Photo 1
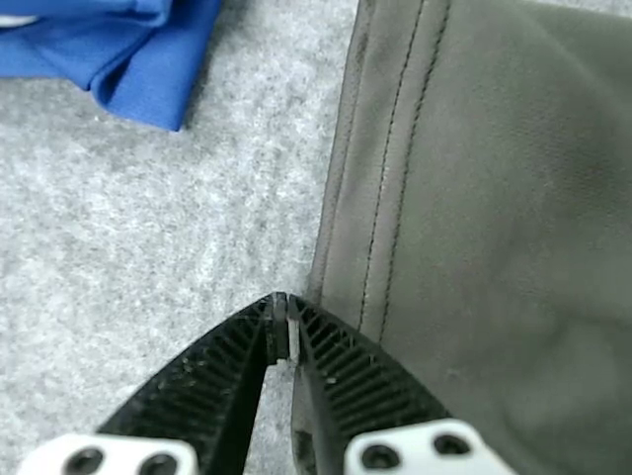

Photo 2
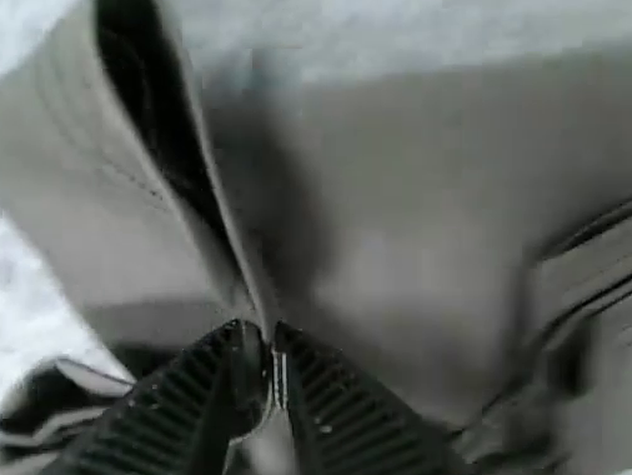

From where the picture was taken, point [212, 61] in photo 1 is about 13 centimetres away.
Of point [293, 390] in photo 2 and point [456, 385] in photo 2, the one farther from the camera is point [456, 385] in photo 2.
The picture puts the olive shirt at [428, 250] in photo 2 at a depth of 15 centimetres.
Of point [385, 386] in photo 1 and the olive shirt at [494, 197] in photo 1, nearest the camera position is point [385, 386] in photo 1.
